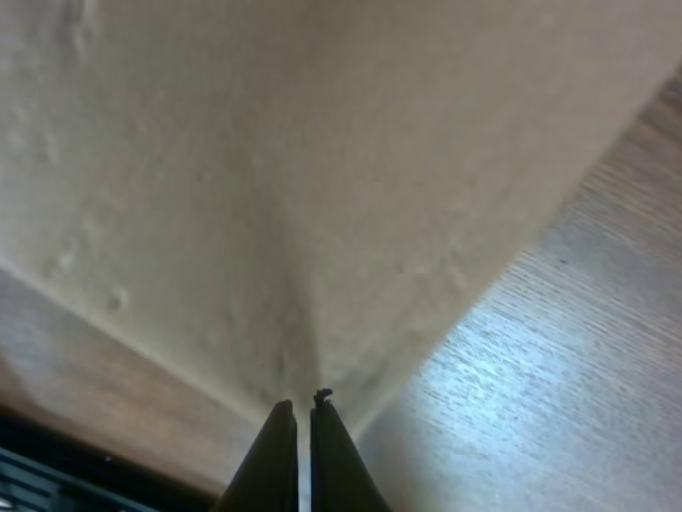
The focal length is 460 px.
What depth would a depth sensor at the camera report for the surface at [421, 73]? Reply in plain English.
In this image, the depth of the surface at [421, 73] is roughly 17.2 cm.
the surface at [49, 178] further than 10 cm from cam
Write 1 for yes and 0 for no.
1
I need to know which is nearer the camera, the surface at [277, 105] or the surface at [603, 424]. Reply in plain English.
Of the surface at [277, 105] and the surface at [603, 424], the camera is closer to the surface at [277, 105].
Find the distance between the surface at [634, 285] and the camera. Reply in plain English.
The surface at [634, 285] appears at a camera distance of 22.6 cm.
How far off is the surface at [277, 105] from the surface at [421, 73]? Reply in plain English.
The distance separating the surface at [421, 73] and the surface at [277, 105] is roughly 5.6 cm.
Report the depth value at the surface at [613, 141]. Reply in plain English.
The camera is separated from the surface at [613, 141] by 19.8 cm.
